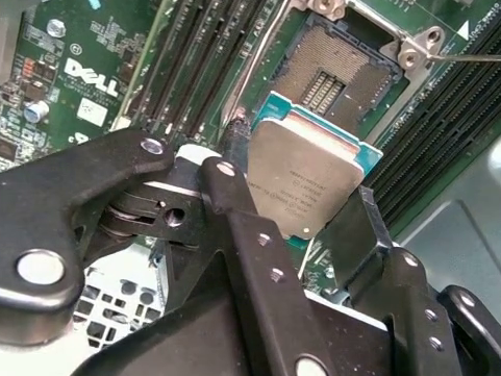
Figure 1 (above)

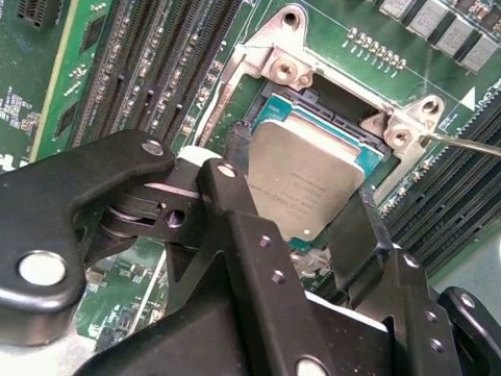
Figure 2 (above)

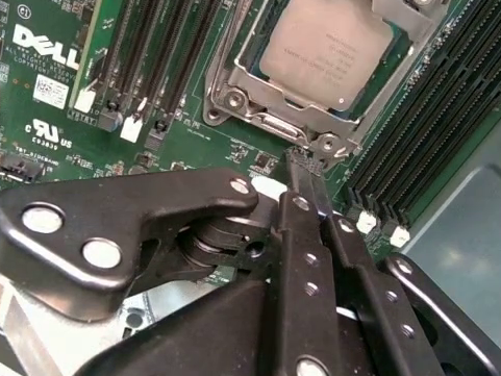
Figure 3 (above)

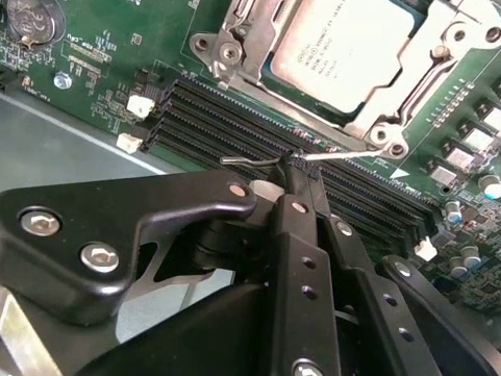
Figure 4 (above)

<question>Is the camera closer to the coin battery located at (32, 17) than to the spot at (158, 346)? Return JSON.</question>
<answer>{"value": false}</answer>
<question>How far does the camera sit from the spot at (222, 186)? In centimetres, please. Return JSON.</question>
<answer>{"value_cm": 11.7}</answer>
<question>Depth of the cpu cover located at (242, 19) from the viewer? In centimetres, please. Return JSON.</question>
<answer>{"value_cm": 15.4}</answer>
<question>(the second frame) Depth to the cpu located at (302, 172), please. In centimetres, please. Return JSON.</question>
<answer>{"value_cm": 14.6}</answer>
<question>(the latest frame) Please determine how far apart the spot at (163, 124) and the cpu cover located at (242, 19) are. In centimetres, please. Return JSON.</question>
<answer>{"value_cm": 6.1}</answer>
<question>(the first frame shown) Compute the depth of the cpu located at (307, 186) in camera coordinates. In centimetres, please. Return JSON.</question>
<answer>{"value_cm": 14.9}</answer>
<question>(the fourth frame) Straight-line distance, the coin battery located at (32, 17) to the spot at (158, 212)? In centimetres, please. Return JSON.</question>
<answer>{"value_cm": 12.6}</answer>
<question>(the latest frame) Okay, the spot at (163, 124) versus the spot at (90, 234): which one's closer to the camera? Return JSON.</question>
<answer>{"value": "spot at (90, 234)"}</answer>
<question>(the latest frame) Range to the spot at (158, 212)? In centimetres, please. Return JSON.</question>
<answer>{"value_cm": 9.4}</answer>
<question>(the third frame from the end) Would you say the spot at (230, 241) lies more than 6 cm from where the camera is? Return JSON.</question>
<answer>{"value": true}</answer>
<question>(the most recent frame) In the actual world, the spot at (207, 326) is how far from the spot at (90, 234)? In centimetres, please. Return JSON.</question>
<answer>{"value_cm": 2.8}</answer>
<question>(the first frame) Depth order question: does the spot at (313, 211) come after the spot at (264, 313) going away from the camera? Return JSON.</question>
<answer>{"value": true}</answer>
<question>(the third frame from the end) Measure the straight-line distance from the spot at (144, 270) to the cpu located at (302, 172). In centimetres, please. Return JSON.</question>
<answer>{"value_cm": 9.2}</answer>
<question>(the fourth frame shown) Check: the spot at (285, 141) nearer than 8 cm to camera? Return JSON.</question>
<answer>{"value": false}</answer>
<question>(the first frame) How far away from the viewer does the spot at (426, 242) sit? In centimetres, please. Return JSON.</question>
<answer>{"value_cm": 22.5}</answer>
